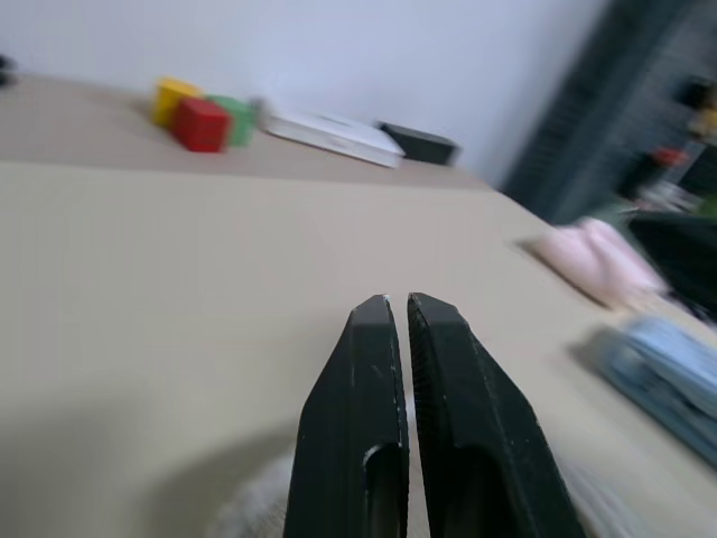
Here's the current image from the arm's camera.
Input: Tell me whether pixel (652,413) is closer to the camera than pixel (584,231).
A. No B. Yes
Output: B
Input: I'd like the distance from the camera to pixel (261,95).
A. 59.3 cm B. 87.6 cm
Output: A
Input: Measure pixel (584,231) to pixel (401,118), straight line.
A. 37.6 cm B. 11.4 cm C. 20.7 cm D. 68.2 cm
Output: A
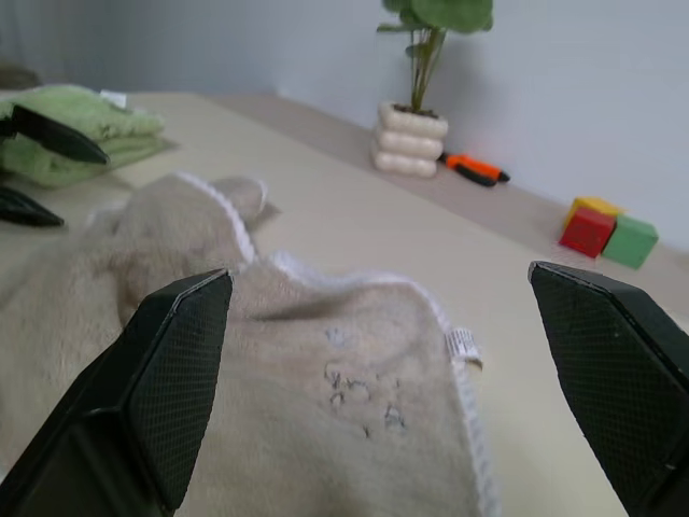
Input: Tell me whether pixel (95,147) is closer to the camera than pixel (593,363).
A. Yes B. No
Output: B
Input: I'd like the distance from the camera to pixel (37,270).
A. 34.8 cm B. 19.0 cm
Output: B
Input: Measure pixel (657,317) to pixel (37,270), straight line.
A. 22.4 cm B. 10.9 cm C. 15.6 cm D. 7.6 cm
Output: A
